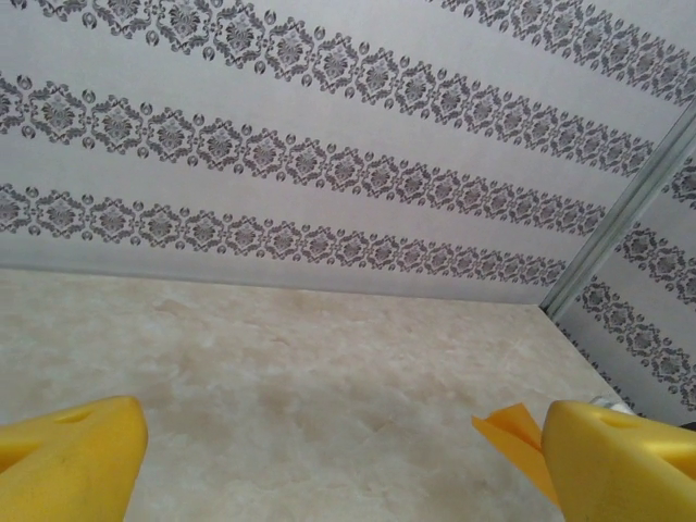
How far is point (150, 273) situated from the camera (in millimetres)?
628

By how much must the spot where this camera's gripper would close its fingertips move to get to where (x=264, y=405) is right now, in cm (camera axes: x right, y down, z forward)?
(-9.0, 13.1, 40.9)

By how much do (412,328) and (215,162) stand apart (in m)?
0.401

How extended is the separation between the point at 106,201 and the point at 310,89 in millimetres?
303

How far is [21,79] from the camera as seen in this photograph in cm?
45.3

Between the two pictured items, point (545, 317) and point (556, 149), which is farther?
point (545, 317)

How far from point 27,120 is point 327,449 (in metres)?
0.502

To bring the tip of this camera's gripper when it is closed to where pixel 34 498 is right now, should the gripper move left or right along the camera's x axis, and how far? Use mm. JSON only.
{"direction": "left", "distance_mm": 46}

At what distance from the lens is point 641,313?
796mm

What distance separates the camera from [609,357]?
840 millimetres

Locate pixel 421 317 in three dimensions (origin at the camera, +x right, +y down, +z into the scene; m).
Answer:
(0.141, 0.092, 0.751)

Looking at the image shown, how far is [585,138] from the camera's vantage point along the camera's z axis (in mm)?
718

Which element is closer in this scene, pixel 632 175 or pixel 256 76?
pixel 256 76

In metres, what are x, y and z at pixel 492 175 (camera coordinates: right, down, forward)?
(0.253, -0.149, 0.713)

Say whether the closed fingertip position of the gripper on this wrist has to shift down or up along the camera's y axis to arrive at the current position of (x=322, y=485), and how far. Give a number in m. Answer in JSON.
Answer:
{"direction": "down", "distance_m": 0.197}

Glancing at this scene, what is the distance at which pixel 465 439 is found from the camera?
556 mm

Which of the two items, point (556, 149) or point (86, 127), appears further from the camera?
point (556, 149)

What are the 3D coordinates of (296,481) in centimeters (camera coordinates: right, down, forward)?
(-4.6, 22.4, 44.0)

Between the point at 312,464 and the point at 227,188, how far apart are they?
370 millimetres

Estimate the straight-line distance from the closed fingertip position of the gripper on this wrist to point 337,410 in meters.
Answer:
0.460

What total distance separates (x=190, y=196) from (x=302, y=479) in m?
0.384

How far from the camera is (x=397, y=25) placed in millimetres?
529

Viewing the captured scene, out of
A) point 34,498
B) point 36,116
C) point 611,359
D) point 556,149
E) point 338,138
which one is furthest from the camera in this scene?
point 611,359

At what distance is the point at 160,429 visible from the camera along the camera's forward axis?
0.438 meters

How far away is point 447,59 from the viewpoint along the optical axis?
0.573 meters

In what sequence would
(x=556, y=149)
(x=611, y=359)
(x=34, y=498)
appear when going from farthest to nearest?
(x=611, y=359)
(x=556, y=149)
(x=34, y=498)

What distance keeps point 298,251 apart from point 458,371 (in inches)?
12.34
